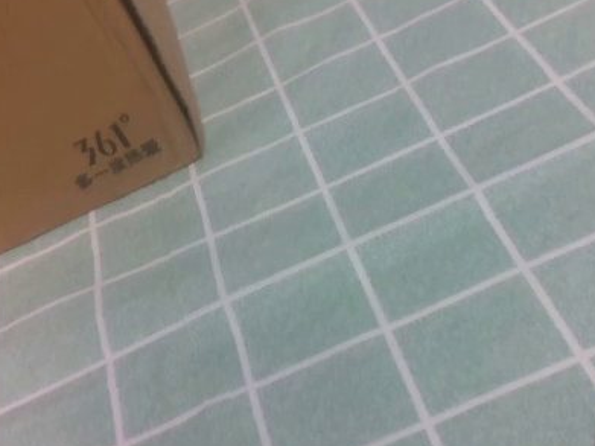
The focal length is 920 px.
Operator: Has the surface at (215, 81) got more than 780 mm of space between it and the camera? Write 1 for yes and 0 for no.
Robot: 0
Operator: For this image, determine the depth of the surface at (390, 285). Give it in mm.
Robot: Approximately 279 mm
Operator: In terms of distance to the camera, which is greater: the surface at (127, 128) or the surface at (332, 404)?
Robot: The surface at (127, 128)
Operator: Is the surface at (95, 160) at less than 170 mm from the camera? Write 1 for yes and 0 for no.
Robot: 0
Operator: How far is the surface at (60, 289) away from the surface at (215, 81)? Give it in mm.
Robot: Approximately 120 mm
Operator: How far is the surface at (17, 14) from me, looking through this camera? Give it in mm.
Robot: Approximately 318 mm
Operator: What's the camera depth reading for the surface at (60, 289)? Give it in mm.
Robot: Approximately 351 mm
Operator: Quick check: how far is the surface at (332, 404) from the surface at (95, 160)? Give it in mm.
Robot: Approximately 158 mm
